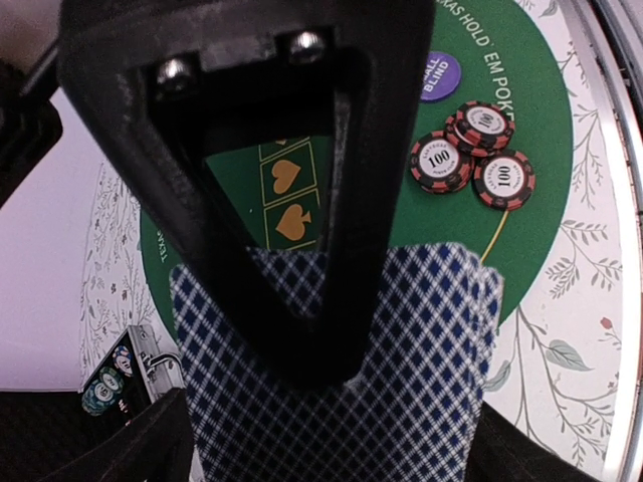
Give the horizontal offset in the image from the fingertips to the purple button. Tell me briefly.
Should be 0.093m to the right.
What vertical correction in the tool frame aligns the tool tip with the purple button? Tell me briefly.
About 0.101m up.
What advance is still needed to bring the fingertips level with the purple button? Tell me briefly.
Roughly 0.195m.
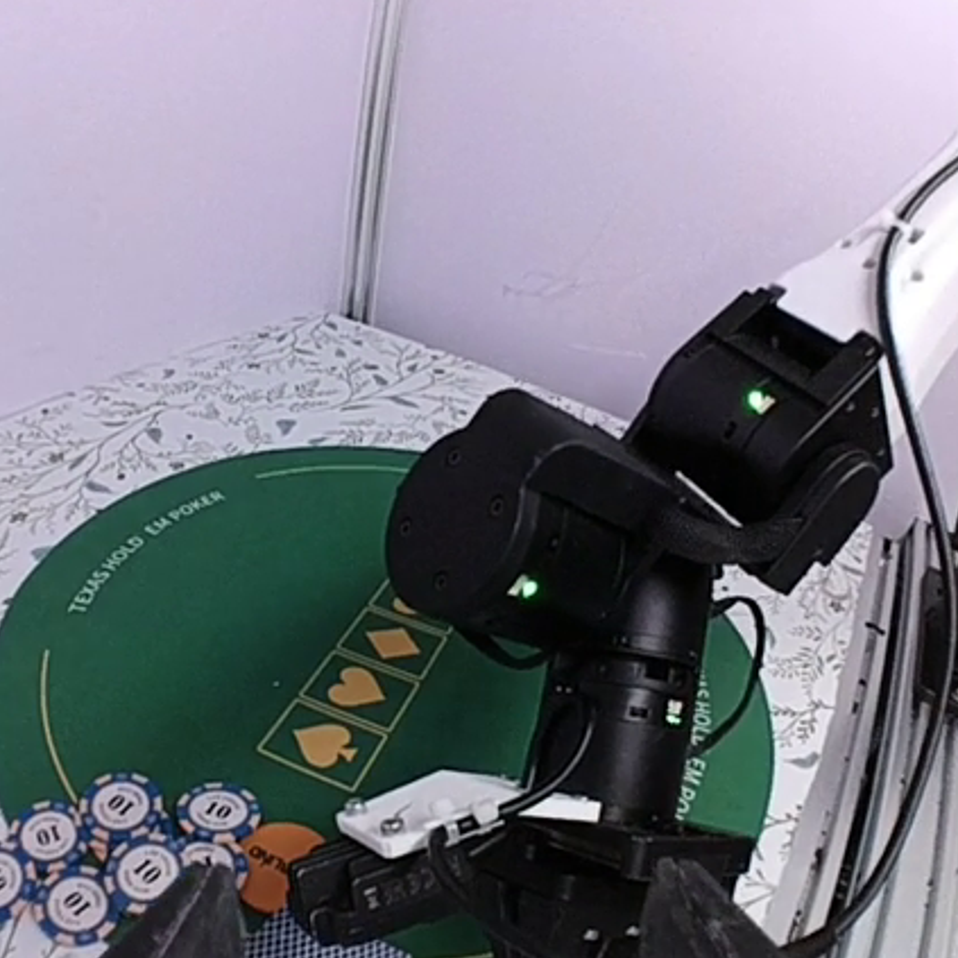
Give the horizontal offset in the image from the fingertips to the orange Big Blind button. Tell me briefly.
Should be 0.076m to the left.
What advance is still needed to bring the fingertips level with the orange Big Blind button? Tell me briefly.
Roughly 0.173m.
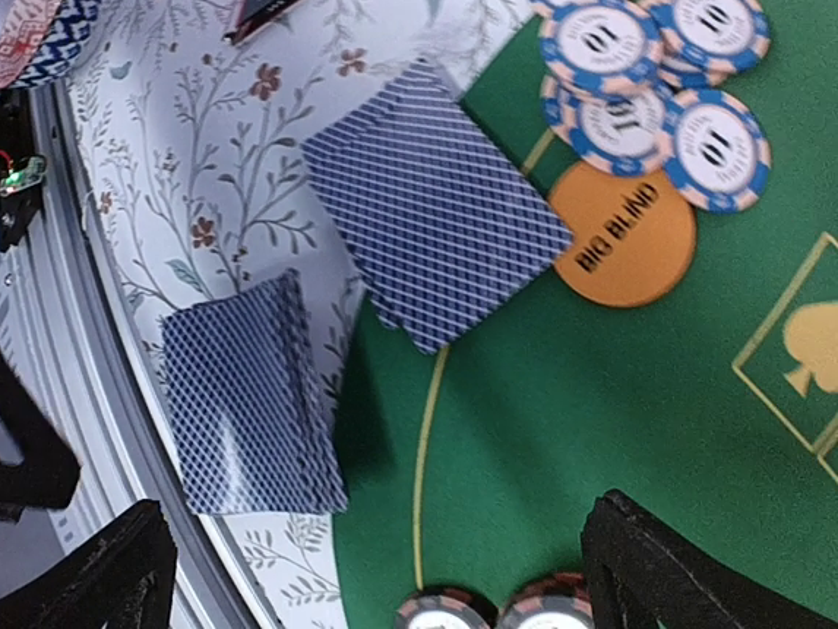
Give the horizontal offset in the image from the fingertips to the orange Big Blind button. Tell me briefly.
Should be 0.078m to the right.
What advance is still needed to bring the fingertips level with the orange Big Blind button? Tell me briefly.
Roughly 0.066m.
